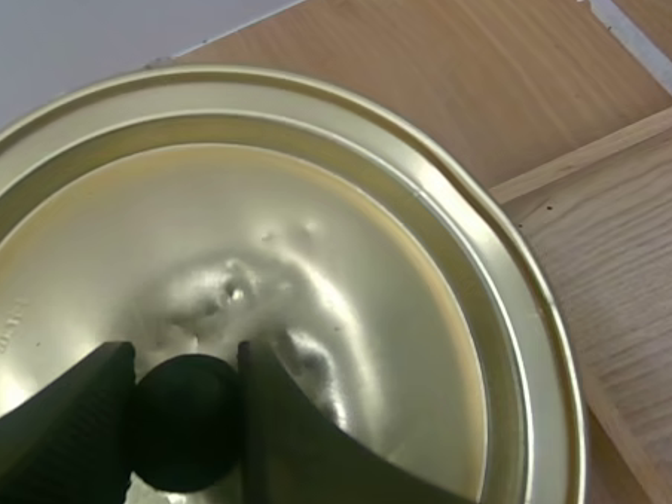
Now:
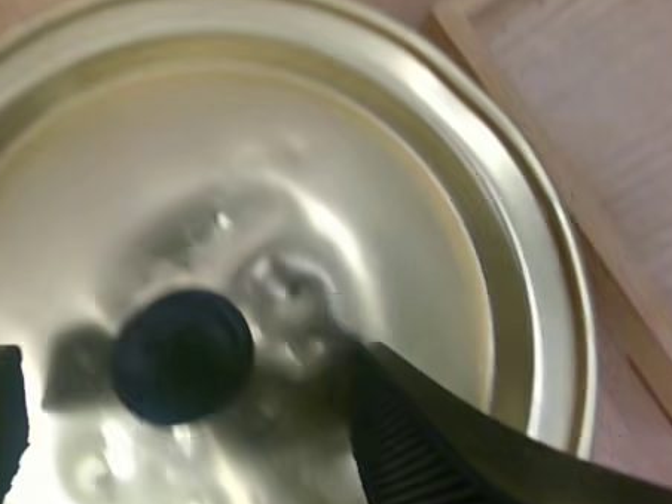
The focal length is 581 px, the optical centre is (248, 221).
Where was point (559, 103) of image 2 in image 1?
[564, 288]
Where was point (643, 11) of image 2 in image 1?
[633, 223]
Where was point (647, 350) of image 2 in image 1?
out of view
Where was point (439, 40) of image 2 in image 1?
hidden
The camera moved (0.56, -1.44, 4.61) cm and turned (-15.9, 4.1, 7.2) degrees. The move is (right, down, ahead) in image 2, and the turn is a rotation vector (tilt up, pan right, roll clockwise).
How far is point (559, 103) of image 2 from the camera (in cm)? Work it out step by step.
In image 1: (564, 288)
Lens distortion: small
Without the rotation = (564, 288) rotated by (15.9, -4.1, -7.2) degrees = (512, 89)
Parallax in x = 512 - 559 = -47 px
Pixels from centre = 512 - 248 = 264 px
Depth = (focal length * move right - pixels from centre * move ahead) / parallax = (581 * 0.56 - 264 * 4.61) / (-47) = (325.36 - 1217.04) / (-47) = -891.68 / (-47) = 19.0 cm
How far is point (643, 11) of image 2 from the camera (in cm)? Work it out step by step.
In image 1: (633, 223)
Lens distortion: small
Without the rotation = (633, 223) rotated by (15.9, -4.1, -7.2) degrees = (580, 15)
Parallax in x = 580 - 643 = -63 px
Pixels from centre = 580 - 248 = 332 px
Depth = (focal length * move right - pixels from centre * move ahead) / parallax = (581 * 0.56 - 332 * 4.61) / (-63) = (325.36 - 1530.52) / (-63) = -1205.16 / (-63) = 19.1 cm
